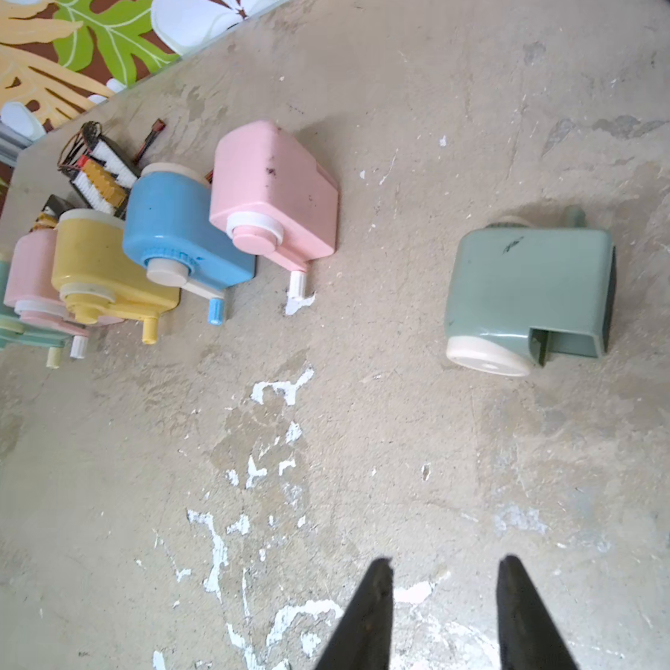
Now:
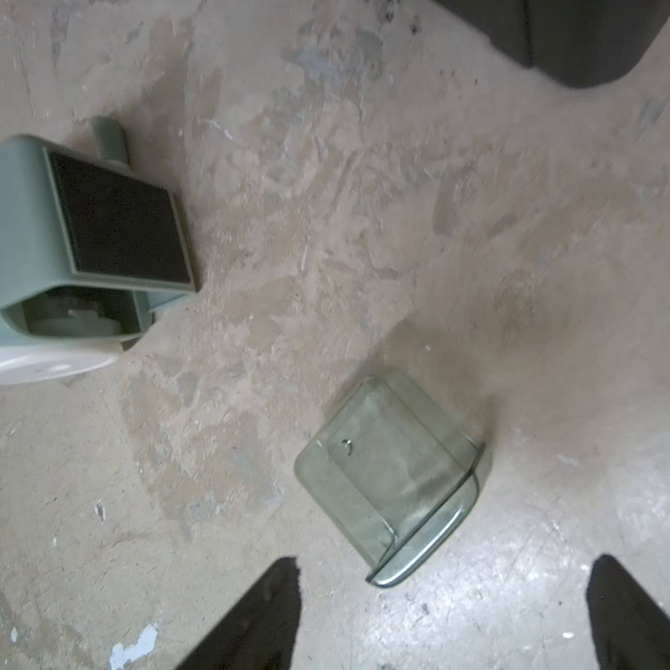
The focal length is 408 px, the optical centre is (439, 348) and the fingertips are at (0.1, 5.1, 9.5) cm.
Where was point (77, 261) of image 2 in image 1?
[601, 324]
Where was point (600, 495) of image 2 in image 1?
out of view
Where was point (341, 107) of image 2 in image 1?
out of view
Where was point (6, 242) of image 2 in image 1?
[561, 291]
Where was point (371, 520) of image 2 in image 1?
out of view
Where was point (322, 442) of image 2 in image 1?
out of view
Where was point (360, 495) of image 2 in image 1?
out of view
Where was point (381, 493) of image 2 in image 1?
out of view
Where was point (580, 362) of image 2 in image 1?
out of view
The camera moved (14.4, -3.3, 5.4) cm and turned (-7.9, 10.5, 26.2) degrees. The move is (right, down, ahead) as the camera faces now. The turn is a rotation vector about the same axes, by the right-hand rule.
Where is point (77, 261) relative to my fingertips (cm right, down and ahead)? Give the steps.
Match in image 1: (601, 324)
Lens distortion: small
Corrected for the turn = (601, 324) rotated by (7.9, -10.5, -26.2) degrees = (486, 219)
Disparity in x = 486 − 77 = 409 px
Pixels from centre = 486 − 439 = 47 px
Depth = (focal length × move right − pixels from centre × move ahead) ÷ disparity = (408 × 14.4 − 47 × 5.4) ÷ 409 = (5875.2 − 253.8) ÷ 409 = 5621.4 ÷ 409 = 13.7 cm
Right of the camera ≈ -12.2 cm
Down from the camera ≈ -2.8 cm
Offset = (right, down, depth) − fingertips = (-12.2, -2.8, 13.7) − (0.1, 5.1, 9.5) = (-12.3, -7.9, 4.2) cm
Would closing now pinch that exact spot? no
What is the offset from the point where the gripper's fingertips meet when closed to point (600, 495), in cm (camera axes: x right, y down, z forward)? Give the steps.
Match in image 1: out of view, so can't triangulate
Estimated depth ≈ 14.7 cm
Right of the camera ≈ 5.8 cm
Down from the camera ≈ 5.0 cm
Offset = (right, down, depth) − fingertips = (5.8, 5.0, 14.7) − (0.1, 5.1, 9.5) = (5.7, -0.1, 5.2) cm
Would closing now pinch that exact spot? no
